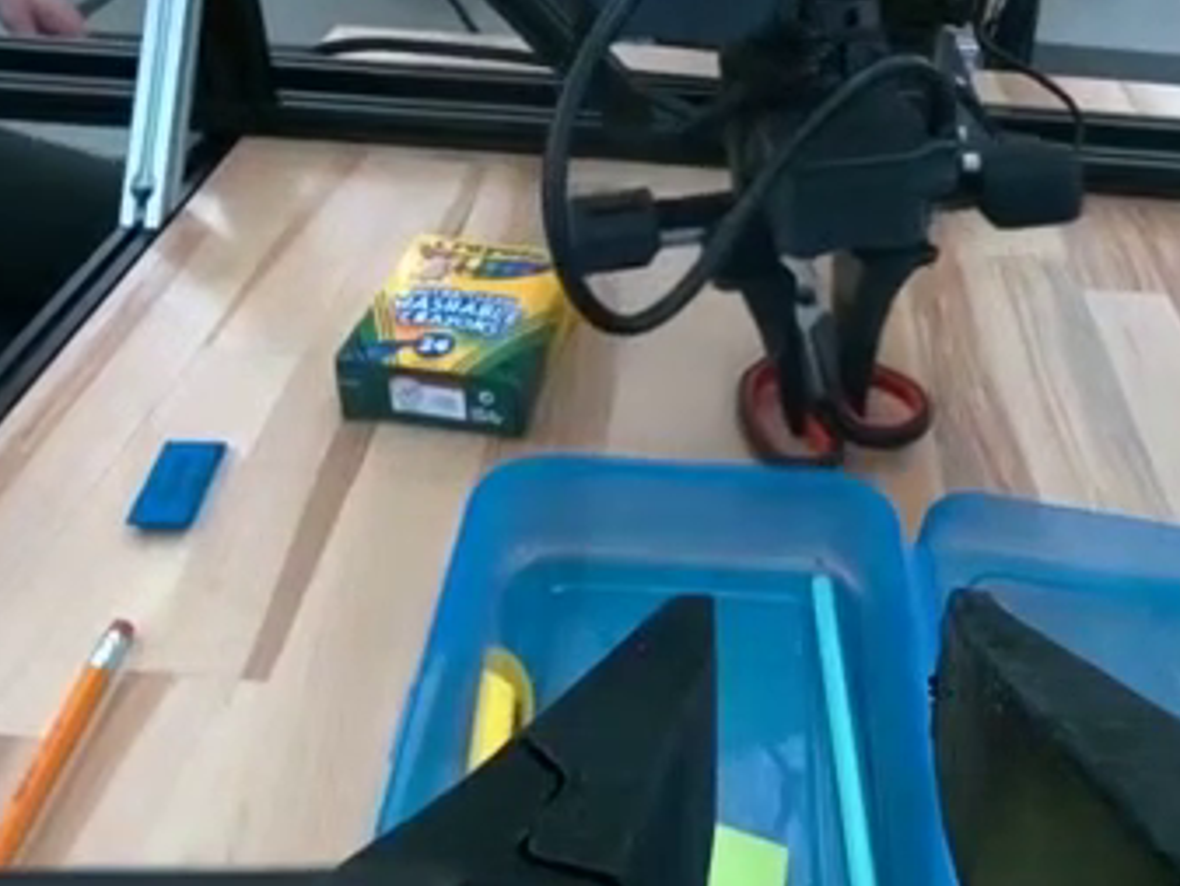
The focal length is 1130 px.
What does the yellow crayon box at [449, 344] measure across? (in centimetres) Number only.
7.7
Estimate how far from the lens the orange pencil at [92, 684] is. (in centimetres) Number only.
33.6
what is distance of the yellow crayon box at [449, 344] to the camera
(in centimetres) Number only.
43.9
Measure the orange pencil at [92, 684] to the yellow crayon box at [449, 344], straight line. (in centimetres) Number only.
17.3
